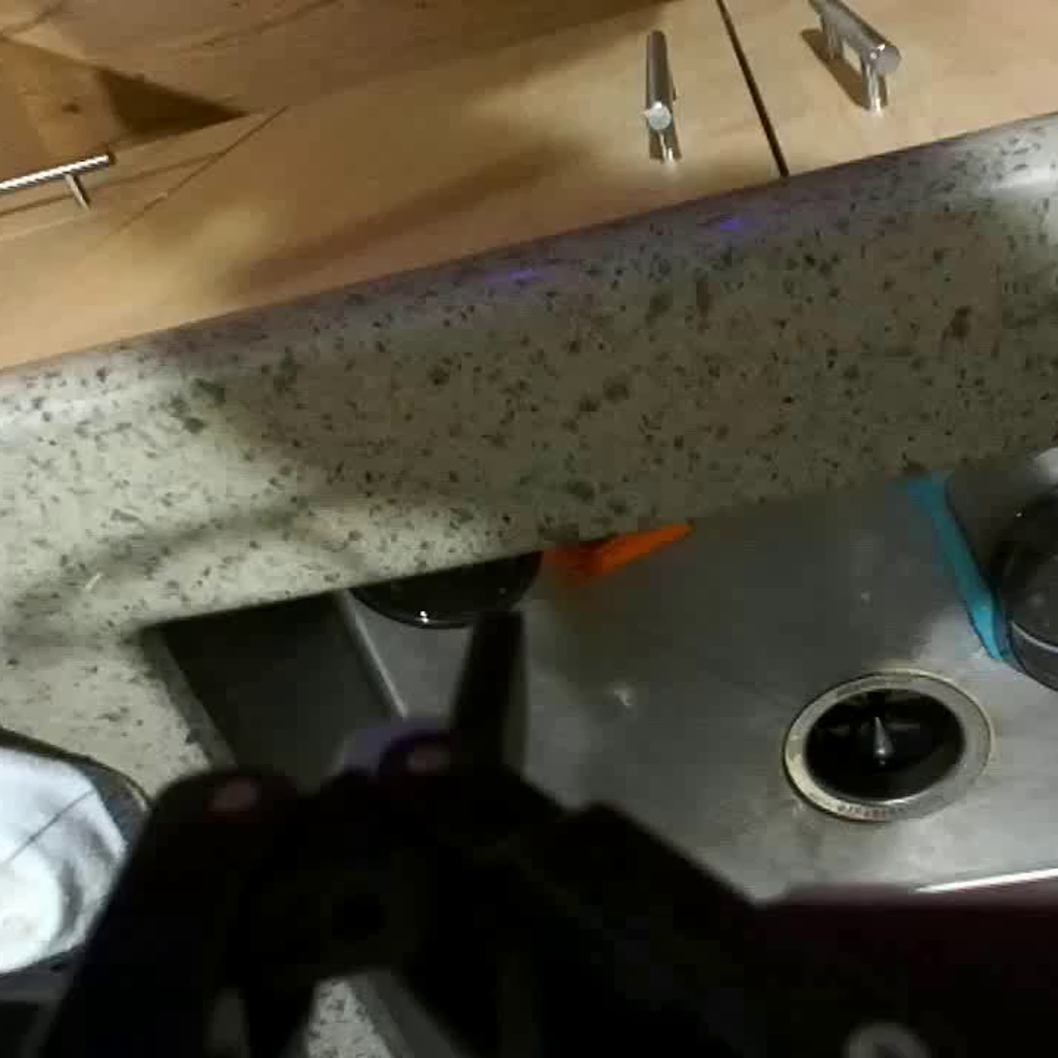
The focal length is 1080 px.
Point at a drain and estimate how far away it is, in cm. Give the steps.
Pixel: (886, 739)
Endpoints: (785, 746), (989, 746)
Apparent span = 989 - 785 = 204 px
Real span ≈ 11.5 cm
Depth = focal length · real span / apparent span = 1080 · 11.5 / 204 = 60.9 cm
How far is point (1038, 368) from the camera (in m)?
0.318
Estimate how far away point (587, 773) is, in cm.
63.3
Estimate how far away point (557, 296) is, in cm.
31.1
